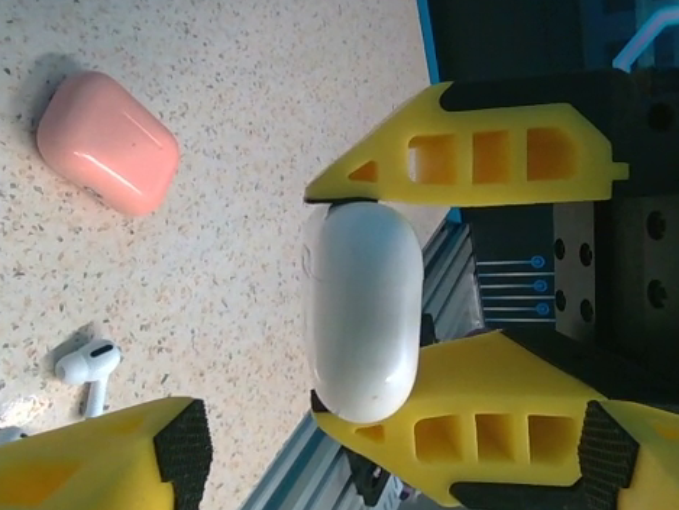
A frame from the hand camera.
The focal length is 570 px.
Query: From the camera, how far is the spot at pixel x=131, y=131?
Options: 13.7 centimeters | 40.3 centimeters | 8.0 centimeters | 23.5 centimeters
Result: 23.5 centimeters
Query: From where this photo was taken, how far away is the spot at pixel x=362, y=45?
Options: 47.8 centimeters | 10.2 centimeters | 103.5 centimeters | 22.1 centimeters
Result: 47.8 centimeters
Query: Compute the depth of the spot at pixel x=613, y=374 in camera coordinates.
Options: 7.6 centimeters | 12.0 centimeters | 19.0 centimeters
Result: 12.0 centimeters
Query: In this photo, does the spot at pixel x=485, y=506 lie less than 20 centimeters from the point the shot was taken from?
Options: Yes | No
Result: Yes
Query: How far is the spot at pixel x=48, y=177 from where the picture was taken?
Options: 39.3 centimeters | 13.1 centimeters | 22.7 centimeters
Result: 22.7 centimeters
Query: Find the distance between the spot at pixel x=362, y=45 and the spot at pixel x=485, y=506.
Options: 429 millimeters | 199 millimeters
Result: 429 millimeters
